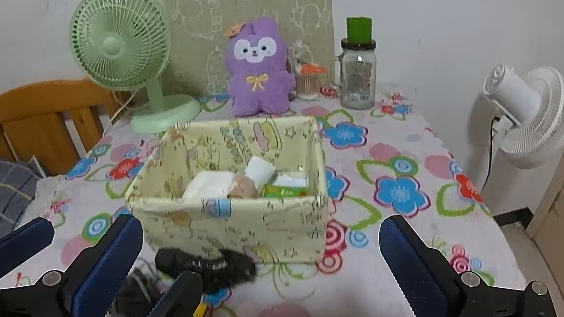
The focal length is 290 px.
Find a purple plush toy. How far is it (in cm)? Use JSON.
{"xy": [261, 84], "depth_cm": 58.3}
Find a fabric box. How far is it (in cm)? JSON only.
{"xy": [268, 229], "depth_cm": 25.6}
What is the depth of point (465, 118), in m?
0.720
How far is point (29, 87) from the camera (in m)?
0.729
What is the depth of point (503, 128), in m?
0.551
